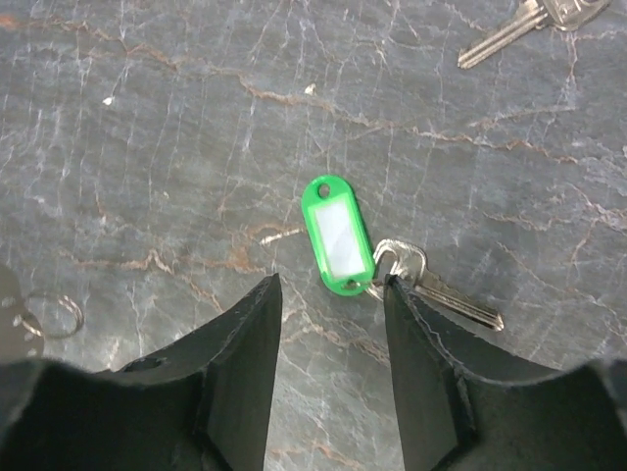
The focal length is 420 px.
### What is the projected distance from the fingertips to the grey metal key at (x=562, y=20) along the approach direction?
6.9 cm

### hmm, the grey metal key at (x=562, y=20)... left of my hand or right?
right

